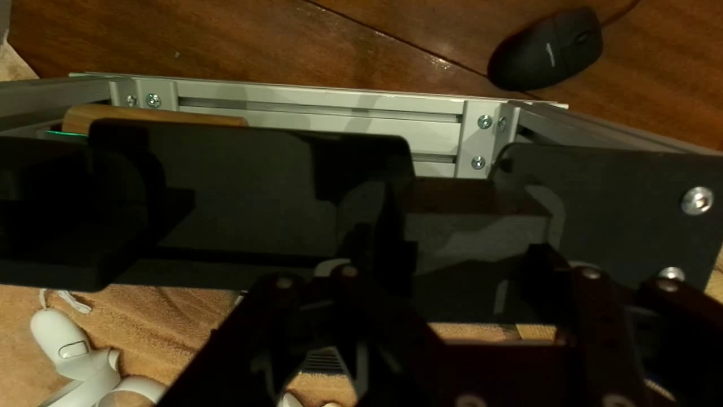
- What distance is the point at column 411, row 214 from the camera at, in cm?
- 14.4 centimetres
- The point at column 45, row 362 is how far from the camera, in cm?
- 52.8 centimetres
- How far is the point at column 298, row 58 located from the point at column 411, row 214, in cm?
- 32.6 centimetres
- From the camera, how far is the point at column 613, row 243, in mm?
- 198 millimetres
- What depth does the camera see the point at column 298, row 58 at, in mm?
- 421 millimetres
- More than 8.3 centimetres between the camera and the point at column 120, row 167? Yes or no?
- yes
